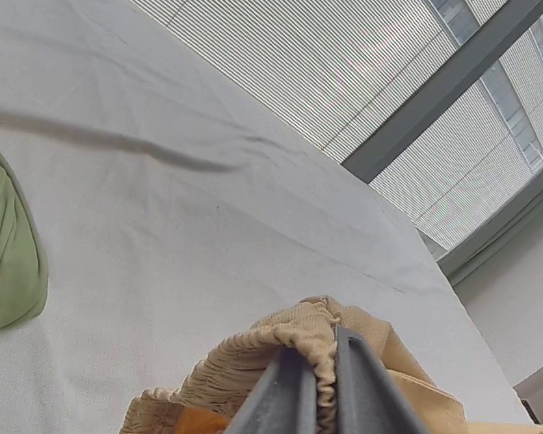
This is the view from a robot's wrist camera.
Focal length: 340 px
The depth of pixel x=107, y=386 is 25.5 cm.
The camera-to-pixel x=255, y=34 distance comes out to 107.5 cm.
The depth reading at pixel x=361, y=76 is 126.2 cm.
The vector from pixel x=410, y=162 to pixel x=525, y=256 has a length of 100.8 cm.
